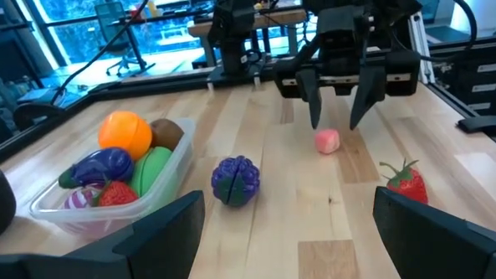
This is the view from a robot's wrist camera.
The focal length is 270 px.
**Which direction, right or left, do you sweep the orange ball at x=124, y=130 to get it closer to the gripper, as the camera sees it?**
right

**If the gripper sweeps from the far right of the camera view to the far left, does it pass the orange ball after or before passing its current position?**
after

